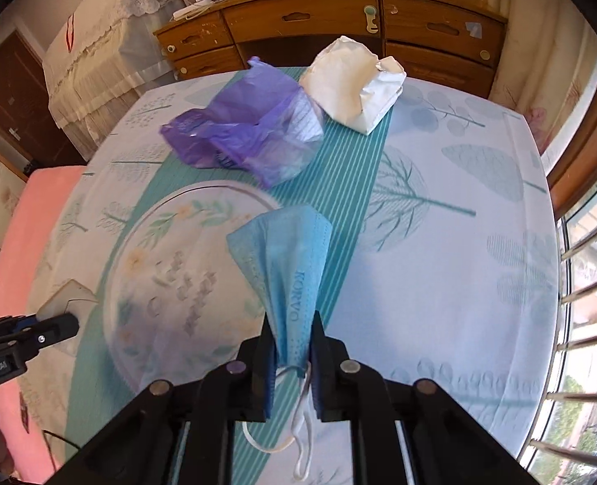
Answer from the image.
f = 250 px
please estimate depth for the light blue pleated face mask seen at 287,274
Report lengths in mm. Number only.
109

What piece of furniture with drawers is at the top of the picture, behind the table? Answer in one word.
Dresser

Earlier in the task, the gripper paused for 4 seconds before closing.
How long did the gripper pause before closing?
The gripper paused for 4 seconds before closing.

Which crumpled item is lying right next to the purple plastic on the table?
A crumpled white item that looks like paper is next to the purple plastic.

Find the depth of the crumpled purple plastic wrapper seen at 241,134. Report lengths in mm. Number only.
165

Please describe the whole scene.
A black gripper holds a light blue item with white loops above a table with a leaf-patterned cover. Crumpled purple and white items lie at the far end of the table. Wooden drawers stand behind it, and there is a barred window on the right.

Let me know the depth of the crumpled white paper bag seen at 352,89. Report lengths in mm. Number only.
178

What's the range from the camera to point 323,431 (mm)? Number only.
122

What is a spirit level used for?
A spirit level is used to check whether a surface is perfectly horizontal or vertical.

